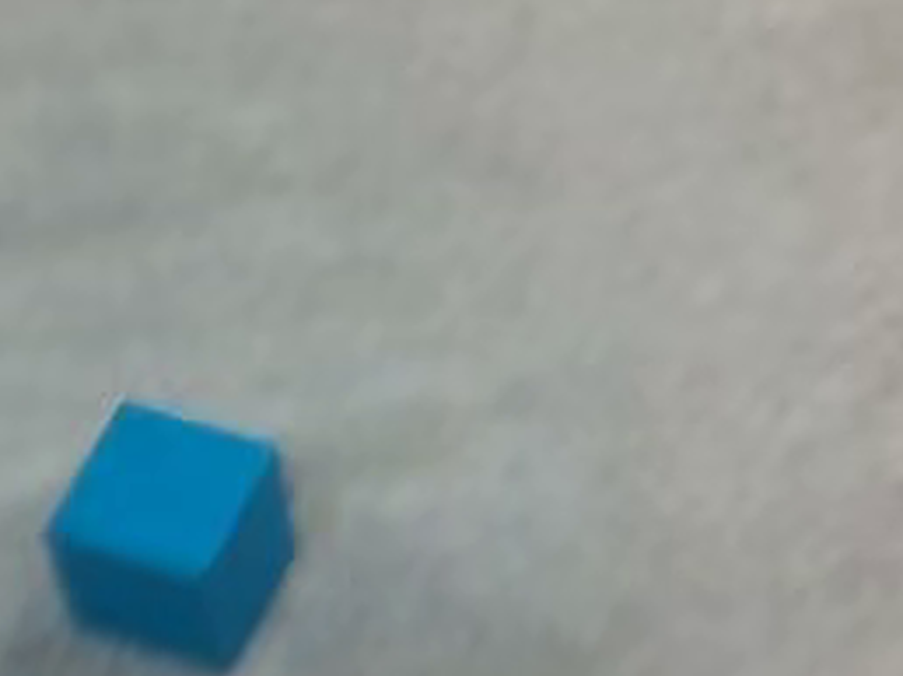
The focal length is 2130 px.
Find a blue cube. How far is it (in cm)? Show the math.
Position in the image: (169, 530)
Opposite edges: (140, 642), (205, 424)
Apparent span = sqrt((205 - 140)**2 + (642 - 424)**2) = 227 px
Physical span ~ 5.2 cm
Depth = focal length * physical span / apparent span = 2130 * 5.2 / 227 = 48.8 cm
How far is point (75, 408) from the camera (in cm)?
52.9
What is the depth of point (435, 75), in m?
0.58
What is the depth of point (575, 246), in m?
0.54
